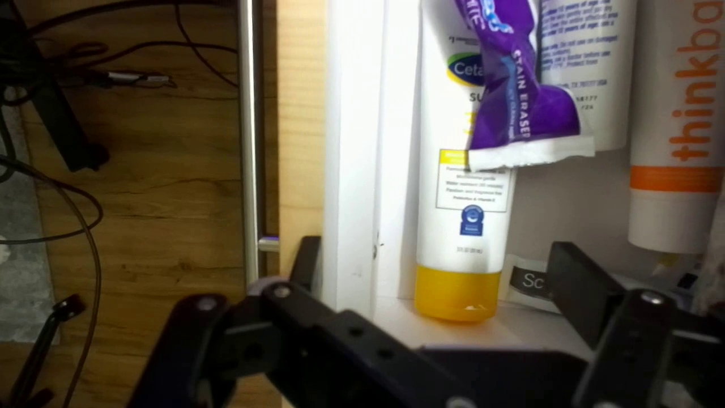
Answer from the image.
How broad is the yellow cap seen at (456,294)? A rough figure will do. Spell it out. Three centimetres.
Looking at this picture, how long is the yellow cap seen at (456,294)? A rough figure will do. Spell it out. Four centimetres.
What is the depth value of the purple packet seen at (513,108)? A rough figure will do. Spell it out. Seventeen centimetres.
